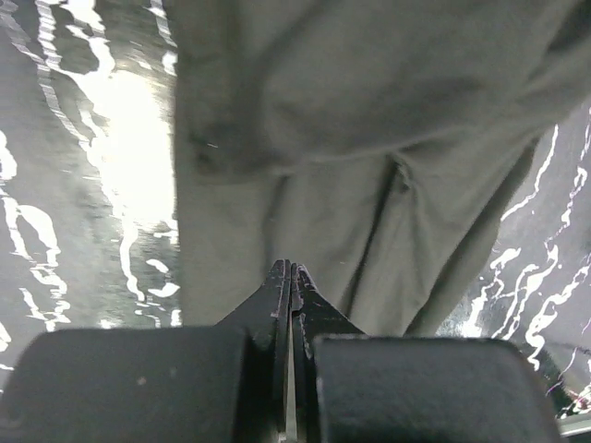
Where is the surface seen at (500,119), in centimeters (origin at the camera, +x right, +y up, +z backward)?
(9.7, 5.0, -17.0)

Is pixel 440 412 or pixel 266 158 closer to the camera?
pixel 440 412

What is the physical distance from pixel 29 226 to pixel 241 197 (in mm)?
114

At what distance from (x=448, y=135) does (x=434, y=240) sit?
0.299ft

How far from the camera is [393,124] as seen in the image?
165 mm

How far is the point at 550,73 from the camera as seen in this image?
16.1cm

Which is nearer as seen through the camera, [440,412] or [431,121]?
[440,412]

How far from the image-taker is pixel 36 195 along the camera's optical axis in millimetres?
181

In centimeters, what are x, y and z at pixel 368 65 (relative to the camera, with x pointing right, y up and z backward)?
(3.2, 7.1, -15.9)

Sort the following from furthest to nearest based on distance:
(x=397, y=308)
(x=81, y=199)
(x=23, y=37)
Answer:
(x=397, y=308), (x=81, y=199), (x=23, y=37)

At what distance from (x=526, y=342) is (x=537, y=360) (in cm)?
4.1

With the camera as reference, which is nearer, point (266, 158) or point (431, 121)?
point (431, 121)

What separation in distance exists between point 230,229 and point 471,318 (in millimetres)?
223

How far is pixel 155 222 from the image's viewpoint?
0.202 meters

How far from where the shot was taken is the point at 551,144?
222mm

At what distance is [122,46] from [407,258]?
190 millimetres

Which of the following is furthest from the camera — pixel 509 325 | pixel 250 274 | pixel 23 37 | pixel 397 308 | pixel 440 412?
pixel 509 325

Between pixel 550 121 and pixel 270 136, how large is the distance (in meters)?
0.142

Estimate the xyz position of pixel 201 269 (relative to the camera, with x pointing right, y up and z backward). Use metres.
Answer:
(-0.057, -0.027, -0.218)

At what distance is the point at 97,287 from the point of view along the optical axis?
0.713ft

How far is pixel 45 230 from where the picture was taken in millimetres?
192

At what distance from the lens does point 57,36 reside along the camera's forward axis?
0.148 m

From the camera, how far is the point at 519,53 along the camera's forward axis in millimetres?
154
